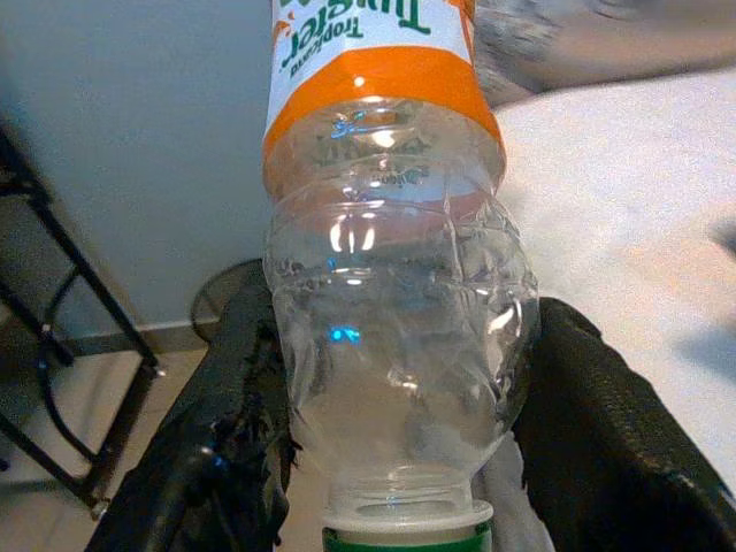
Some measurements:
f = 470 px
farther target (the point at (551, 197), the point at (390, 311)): the point at (551, 197)
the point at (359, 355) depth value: 7.1 cm
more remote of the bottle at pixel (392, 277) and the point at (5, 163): the point at (5, 163)
